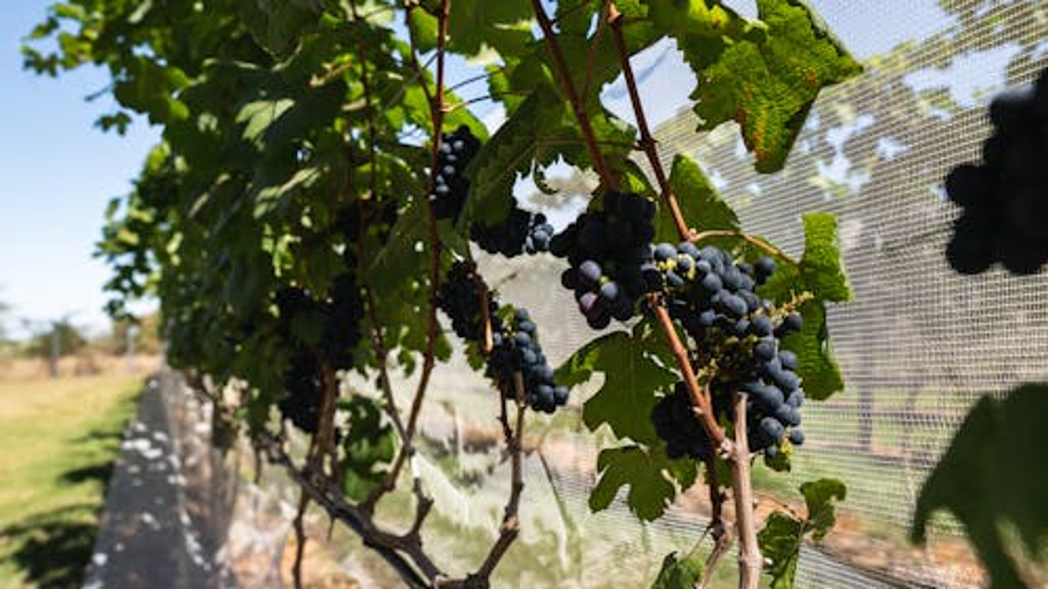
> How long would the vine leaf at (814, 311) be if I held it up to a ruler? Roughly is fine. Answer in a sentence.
I'd say 15 centimeters.
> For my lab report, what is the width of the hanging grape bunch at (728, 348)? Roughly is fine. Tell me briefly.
Looks like 12 centimeters.
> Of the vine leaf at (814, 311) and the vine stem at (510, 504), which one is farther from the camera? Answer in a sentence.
The vine stem is further away.
